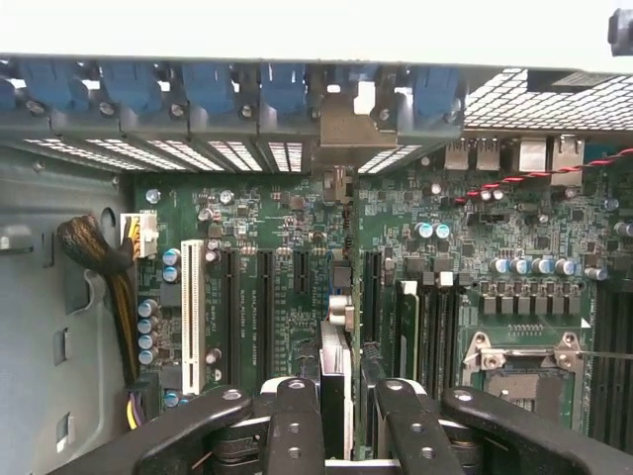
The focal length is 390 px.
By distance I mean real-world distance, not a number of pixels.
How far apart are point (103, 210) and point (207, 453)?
15.2 cm

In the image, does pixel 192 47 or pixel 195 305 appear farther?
pixel 195 305

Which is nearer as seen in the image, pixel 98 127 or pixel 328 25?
pixel 328 25

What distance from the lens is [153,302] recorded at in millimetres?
224

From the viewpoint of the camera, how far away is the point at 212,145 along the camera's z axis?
0.447 feet

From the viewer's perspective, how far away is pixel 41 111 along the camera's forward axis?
11.1 centimetres

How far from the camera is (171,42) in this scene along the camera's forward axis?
2.84 inches

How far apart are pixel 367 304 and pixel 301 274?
43mm

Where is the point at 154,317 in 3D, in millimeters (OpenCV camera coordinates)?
(-93, 43, 224)

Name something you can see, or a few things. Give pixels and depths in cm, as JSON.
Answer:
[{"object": "gpu", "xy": [336, 381], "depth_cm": 12.1}, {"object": "motherboard", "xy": [466, 229], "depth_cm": 23.0}, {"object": "grey metal case wall", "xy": [59, 327], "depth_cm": 16.5}]

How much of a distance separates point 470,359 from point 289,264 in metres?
0.122

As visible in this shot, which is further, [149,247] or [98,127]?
[149,247]

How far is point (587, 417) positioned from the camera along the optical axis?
239mm

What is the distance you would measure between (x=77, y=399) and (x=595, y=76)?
0.226m

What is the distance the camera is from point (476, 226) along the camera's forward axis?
0.230 m

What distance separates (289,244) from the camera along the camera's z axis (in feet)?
0.742

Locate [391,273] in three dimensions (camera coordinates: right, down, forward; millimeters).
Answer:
(44, 18, 229)

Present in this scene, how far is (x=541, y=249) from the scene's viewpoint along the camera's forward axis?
232mm
